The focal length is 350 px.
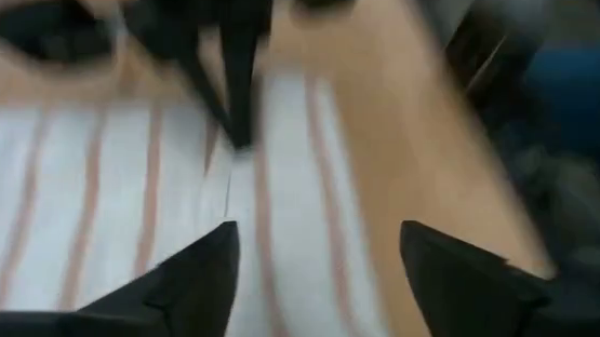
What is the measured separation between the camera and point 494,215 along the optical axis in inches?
8.92

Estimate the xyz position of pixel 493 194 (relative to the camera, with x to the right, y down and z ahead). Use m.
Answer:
(0.128, 0.018, 0.235)

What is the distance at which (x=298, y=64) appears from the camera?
28.7cm

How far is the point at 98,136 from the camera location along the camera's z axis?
0.745 feet

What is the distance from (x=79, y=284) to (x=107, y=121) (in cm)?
11.2

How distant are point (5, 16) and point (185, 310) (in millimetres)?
195

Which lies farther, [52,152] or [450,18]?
[450,18]

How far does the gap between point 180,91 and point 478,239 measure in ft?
0.74

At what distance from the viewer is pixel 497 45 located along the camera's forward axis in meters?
0.23

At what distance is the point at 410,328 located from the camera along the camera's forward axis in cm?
18.4

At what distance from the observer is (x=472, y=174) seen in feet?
0.80

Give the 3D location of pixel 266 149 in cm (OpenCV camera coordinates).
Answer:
(-2.3, -1.3, 23.7)

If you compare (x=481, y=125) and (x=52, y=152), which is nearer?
(x=52, y=152)

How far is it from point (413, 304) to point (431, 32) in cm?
24.7

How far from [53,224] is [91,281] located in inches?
1.73

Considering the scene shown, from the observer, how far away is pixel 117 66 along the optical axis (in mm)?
265

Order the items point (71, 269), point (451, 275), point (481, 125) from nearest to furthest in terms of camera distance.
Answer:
point (451, 275)
point (71, 269)
point (481, 125)

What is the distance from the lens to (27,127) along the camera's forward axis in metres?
0.23

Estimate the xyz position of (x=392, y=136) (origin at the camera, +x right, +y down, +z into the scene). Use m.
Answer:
(0.066, -0.023, 0.255)

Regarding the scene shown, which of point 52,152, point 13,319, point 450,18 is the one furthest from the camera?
point 450,18

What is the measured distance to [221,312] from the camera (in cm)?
8.5

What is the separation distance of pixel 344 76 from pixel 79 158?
0.654ft

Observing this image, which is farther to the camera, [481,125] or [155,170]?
[481,125]
